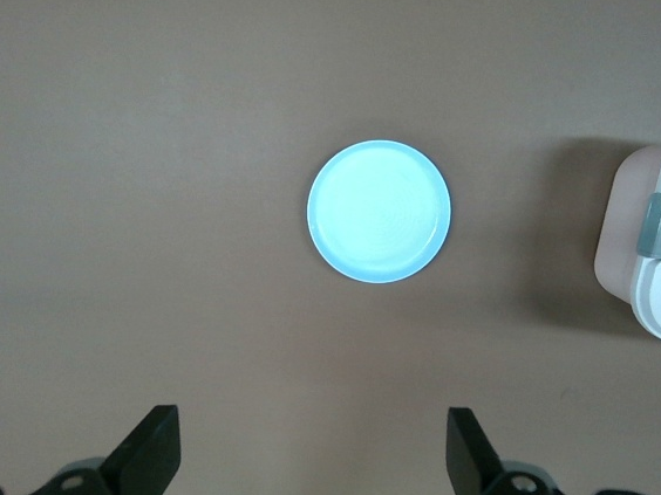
**Question:** Which of the two, the spot at x=464, y=104 or the spot at x=103, y=405, is further from the camera? Answer in JSON.
**Answer:** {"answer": "spot at x=103, y=405"}

**Question:** is the spot at x=552, y=197 further away than 1.4 meters from cam
Answer in JSON.
**Answer:** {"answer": false}

**Question:** Give me the depth of the spot at x=1, y=59. Measure in m. Answer in JSON.
**Answer:** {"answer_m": 0.606}

